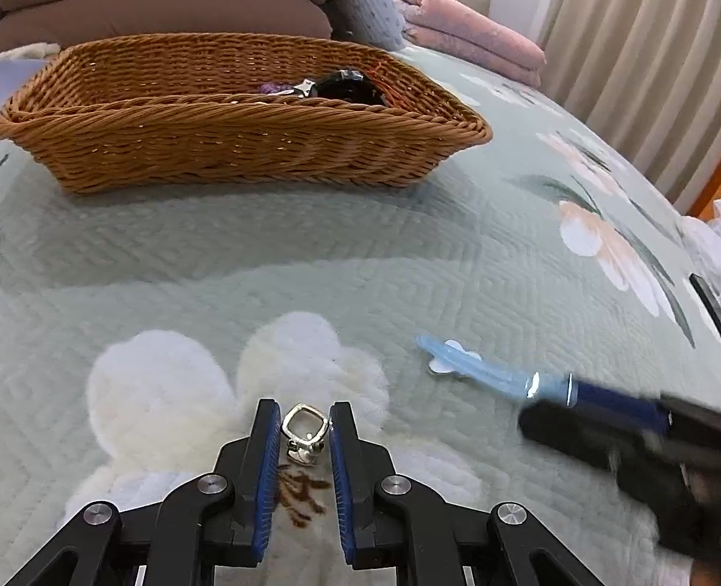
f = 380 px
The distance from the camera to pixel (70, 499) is 7.7cm.
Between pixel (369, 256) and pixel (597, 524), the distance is 17.7cm.
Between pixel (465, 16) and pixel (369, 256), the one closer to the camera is pixel (369, 256).
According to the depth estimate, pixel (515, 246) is 24.9cm from the camera.
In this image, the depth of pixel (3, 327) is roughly 10.2cm.
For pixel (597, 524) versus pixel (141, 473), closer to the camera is pixel (141, 473).
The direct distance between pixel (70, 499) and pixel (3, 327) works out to 8.1cm.
